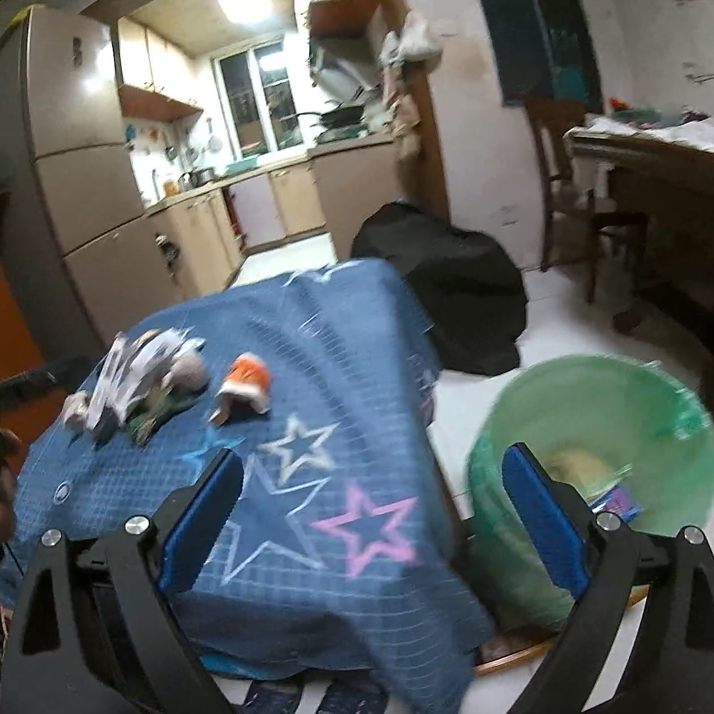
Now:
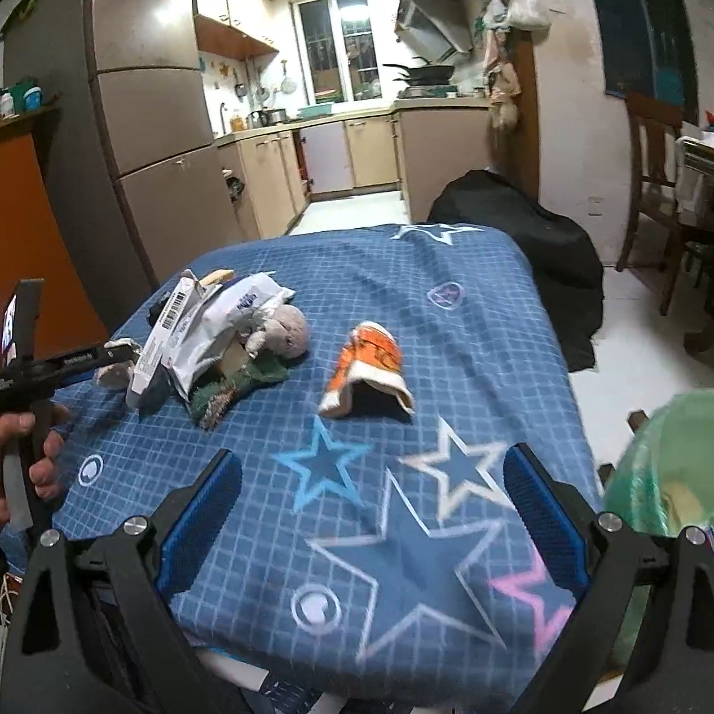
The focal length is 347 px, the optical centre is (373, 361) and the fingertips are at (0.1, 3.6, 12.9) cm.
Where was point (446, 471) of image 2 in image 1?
[291, 449]
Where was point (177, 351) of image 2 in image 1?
[115, 394]
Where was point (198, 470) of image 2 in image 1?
[134, 474]
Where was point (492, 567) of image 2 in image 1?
[318, 512]
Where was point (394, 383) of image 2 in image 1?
[248, 393]
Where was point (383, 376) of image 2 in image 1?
[242, 389]
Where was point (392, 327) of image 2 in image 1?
[269, 356]
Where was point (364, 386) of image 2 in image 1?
[231, 398]
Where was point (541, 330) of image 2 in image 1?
[384, 338]
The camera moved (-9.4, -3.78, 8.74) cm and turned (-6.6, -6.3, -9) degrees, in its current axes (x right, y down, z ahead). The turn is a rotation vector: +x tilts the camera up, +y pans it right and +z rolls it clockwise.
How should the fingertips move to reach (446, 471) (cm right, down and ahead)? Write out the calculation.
In image 1: (291, 449)
Lens distortion: too large to triangulate
Estimated depth ≈ 21.0 cm
Right of the camera ≈ 4.6 cm
Down from the camera ≈ 7.0 cm
Offset = (right, down, depth) − fingertips = (4.6, 7.0, 21.0) − (0.1, 3.6, 12.9) = (4.5, 3.4, 8.1) cm
Would closing now pinch that exact spot? no
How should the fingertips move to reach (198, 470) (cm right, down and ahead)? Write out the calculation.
In image 1: (134, 474)
Lens distortion: too large to triangulate
Estimated depth ≈ 23.4 cm
Right of the camera ≈ -13.5 cm
Down from the camera ≈ 8.4 cm
Offset = (right, down, depth) − fingertips = (-13.5, 8.4, 23.4) − (0.1, 3.6, 12.9) = (-13.6, 4.8, 10.5) cm
Would closing now pinch that exact spot? no
